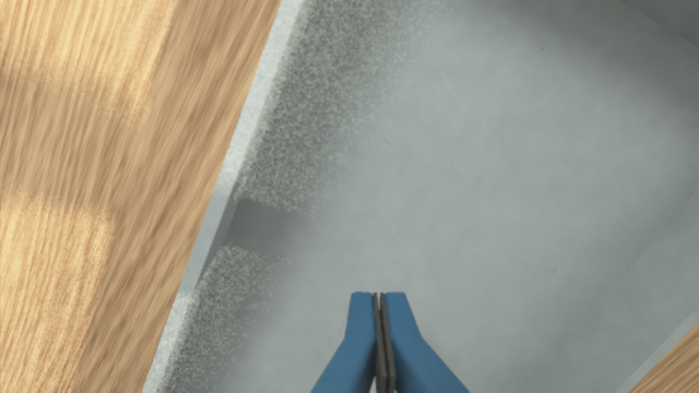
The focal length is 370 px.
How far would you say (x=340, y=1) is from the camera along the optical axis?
0.121 meters

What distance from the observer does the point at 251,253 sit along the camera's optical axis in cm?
15.5

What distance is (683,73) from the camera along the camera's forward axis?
131 millimetres

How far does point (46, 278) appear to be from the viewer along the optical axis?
0.162 metres

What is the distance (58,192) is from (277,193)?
0.286ft

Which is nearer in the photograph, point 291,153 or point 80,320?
point 291,153

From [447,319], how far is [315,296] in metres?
0.061

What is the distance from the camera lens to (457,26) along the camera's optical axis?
0.124m

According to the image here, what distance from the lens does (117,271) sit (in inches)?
6.34

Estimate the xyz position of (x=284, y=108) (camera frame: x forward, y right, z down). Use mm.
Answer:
(133, -23, -32)

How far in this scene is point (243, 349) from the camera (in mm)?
174

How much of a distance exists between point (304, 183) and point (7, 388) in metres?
0.187

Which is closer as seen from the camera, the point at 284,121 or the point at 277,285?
the point at 284,121

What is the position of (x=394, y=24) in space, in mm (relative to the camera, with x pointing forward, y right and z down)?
(124, 15, -57)

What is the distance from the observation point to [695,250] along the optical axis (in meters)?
0.139

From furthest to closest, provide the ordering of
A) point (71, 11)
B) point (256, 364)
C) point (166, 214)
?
point (256, 364) > point (166, 214) > point (71, 11)

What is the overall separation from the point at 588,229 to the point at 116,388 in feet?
0.760
